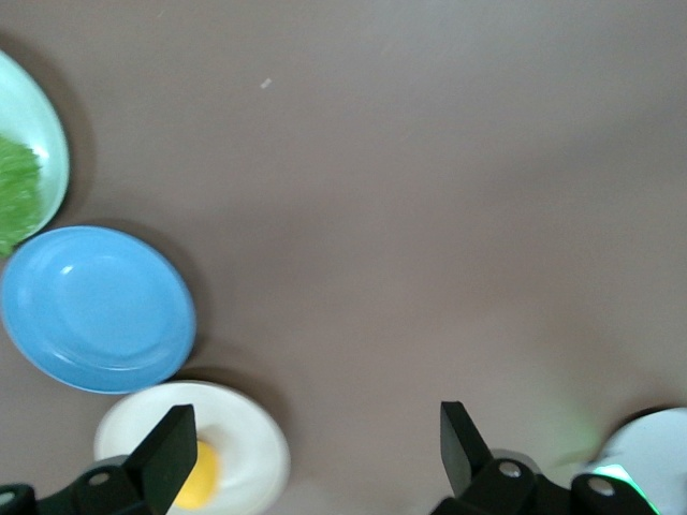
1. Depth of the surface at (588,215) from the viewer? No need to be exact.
about 45 cm
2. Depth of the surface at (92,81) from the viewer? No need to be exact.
about 39 cm
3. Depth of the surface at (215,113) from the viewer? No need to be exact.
about 40 cm
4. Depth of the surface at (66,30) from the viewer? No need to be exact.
about 38 cm
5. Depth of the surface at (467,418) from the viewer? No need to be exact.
about 13 cm
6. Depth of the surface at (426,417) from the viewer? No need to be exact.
about 53 cm
